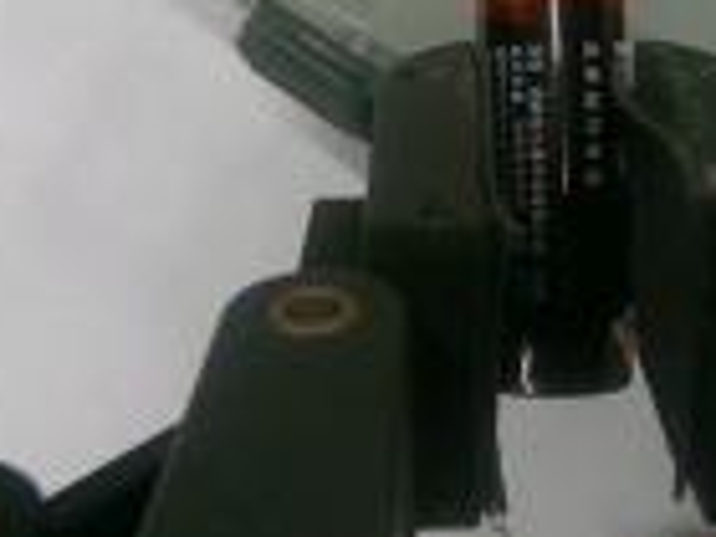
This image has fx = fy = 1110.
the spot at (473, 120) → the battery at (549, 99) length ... 0.9 cm
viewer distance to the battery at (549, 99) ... 9.1 cm
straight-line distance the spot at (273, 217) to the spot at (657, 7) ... 7.2 cm
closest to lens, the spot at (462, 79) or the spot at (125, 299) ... the spot at (462, 79)
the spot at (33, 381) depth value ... 20.7 cm
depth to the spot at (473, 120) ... 8.7 cm
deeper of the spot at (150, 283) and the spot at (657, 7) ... the spot at (150, 283)
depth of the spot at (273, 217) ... 18.8 cm
